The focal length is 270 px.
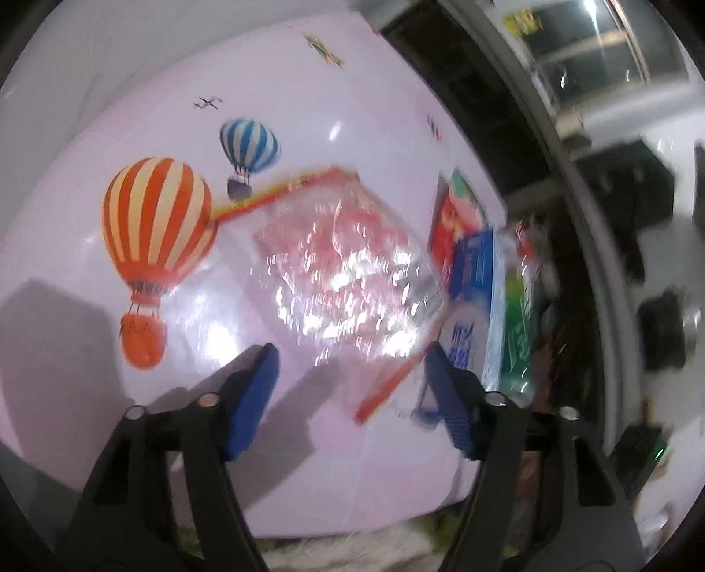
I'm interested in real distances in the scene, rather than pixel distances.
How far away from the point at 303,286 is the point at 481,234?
8.59 inches

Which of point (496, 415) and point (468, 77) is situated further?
point (468, 77)

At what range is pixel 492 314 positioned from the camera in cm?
20.5

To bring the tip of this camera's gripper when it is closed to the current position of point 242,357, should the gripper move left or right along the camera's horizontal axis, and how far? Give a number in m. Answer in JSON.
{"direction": "left", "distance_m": 0.052}

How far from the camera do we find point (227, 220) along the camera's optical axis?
0.125 meters

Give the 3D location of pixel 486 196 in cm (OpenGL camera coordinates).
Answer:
(26.7, 17.0, -48.6)

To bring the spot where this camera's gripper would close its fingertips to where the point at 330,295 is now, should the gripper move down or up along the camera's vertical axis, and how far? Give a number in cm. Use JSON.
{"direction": "up", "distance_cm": 2.6}

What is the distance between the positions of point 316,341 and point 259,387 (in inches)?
2.30

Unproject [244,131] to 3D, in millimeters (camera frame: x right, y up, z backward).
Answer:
(-70, 94, -142)

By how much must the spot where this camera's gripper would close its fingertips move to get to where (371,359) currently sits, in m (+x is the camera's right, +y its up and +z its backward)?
(0.010, -0.013, -0.027)

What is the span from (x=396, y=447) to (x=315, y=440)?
7.0 centimetres

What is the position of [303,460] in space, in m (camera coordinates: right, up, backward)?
(-0.027, -0.096, -0.118)

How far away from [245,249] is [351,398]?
0.103 metres

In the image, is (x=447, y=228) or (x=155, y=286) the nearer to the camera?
(x=155, y=286)

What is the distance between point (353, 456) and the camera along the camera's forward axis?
13.9cm

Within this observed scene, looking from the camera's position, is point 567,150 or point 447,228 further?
point 567,150

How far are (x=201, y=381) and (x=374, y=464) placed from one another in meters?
0.121

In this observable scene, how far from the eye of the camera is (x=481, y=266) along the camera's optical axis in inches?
9.56

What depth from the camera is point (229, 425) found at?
2.47 inches

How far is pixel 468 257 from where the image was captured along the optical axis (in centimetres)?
26.3

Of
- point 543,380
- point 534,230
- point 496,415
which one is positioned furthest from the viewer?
point 534,230

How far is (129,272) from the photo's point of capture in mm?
86

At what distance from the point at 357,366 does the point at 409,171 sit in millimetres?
214

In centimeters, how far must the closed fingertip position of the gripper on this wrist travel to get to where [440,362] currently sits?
4.7

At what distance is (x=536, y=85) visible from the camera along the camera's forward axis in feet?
3.343

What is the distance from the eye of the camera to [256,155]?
0.478 feet

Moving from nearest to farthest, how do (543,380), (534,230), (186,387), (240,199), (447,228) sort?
(186,387), (240,199), (447,228), (543,380), (534,230)
